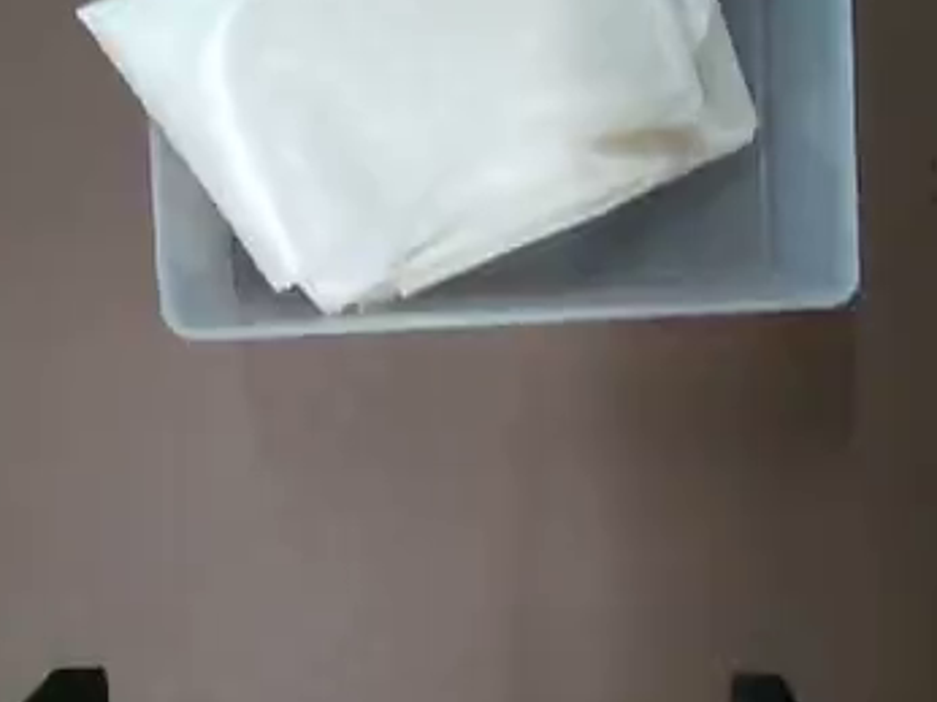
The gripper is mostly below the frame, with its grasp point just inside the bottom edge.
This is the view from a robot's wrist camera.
Relative to my fingers, the folded cream cloth @ 423,52 is on my left.
Measured in the wrist cam image, the folded cream cloth @ 423,52's vertical distance from the end effector's aim line is 14.2 cm up.
The remaining forward travel before the fingers are even with the folded cream cloth @ 423,52 is 33.8 cm.
